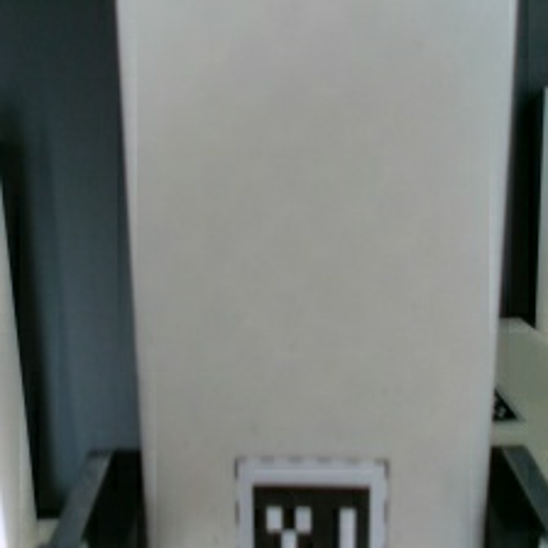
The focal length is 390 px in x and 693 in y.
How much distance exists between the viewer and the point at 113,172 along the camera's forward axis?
0.822ft

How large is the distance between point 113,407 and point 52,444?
0.154ft

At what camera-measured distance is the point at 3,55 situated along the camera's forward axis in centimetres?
24.2

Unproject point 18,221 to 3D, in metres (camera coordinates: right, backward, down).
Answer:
(-0.170, -0.254, -0.018)

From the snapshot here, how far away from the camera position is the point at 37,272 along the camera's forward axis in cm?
25.8

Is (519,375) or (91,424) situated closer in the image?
(519,375)

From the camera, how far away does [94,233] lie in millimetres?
255

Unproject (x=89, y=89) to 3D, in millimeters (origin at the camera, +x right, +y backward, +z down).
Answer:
(-119, -245, -64)

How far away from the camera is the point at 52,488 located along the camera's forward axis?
276 millimetres

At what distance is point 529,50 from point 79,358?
0.315 m

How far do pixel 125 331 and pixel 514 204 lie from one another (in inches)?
10.32

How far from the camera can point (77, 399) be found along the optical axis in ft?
0.879

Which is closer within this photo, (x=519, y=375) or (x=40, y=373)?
(x=519, y=375)

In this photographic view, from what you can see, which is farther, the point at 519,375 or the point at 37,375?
the point at 37,375

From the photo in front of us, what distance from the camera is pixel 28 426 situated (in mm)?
271

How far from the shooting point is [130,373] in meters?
0.266

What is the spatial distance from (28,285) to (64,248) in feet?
0.098

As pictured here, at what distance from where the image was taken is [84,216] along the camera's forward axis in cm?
25.4

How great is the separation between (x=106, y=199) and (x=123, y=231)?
15mm

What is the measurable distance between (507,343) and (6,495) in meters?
0.336

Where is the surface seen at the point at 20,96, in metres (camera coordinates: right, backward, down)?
(-0.163, -0.245, -0.062)
